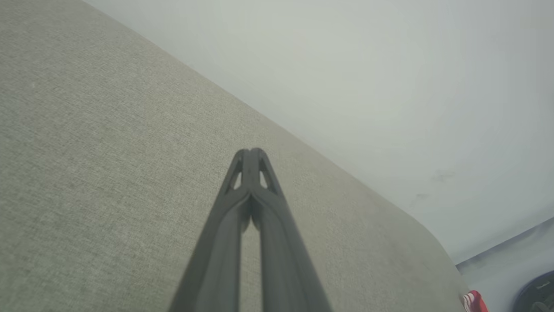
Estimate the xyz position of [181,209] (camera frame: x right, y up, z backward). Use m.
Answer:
(-0.083, -0.047, -0.216)

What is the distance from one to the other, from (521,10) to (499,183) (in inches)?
21.85

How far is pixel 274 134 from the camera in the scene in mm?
437

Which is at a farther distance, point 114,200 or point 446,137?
point 446,137

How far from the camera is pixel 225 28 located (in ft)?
1.779

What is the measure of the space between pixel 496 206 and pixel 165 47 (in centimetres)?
119.8

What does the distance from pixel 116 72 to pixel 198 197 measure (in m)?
0.185

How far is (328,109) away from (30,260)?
2.098ft

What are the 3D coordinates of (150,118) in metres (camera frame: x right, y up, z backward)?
(-0.138, 0.041, -0.261)

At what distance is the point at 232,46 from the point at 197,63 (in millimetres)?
97

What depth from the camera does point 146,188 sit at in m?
0.206

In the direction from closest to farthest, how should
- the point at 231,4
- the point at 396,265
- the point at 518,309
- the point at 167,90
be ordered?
the point at 167,90
the point at 396,265
the point at 231,4
the point at 518,309

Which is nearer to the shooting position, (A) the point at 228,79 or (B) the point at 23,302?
(B) the point at 23,302

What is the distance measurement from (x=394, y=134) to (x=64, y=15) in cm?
77.0

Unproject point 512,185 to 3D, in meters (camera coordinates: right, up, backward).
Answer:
(0.796, -0.099, -0.864)

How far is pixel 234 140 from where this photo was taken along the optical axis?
0.339 meters

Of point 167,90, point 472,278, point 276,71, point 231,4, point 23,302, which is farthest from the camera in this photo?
point 472,278

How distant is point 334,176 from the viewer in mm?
482

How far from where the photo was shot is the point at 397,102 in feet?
2.196

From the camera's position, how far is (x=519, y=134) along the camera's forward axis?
0.744 metres

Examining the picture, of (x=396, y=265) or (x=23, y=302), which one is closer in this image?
(x=23, y=302)

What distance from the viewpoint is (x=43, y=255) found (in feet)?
0.454

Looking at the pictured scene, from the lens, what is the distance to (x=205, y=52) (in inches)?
22.52
